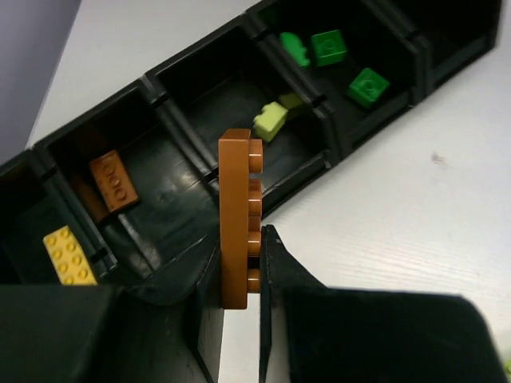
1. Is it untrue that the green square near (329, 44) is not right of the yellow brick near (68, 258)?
Yes
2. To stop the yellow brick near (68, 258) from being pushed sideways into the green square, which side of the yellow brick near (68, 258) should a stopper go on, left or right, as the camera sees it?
Right
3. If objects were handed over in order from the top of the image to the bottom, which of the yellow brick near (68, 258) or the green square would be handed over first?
The green square
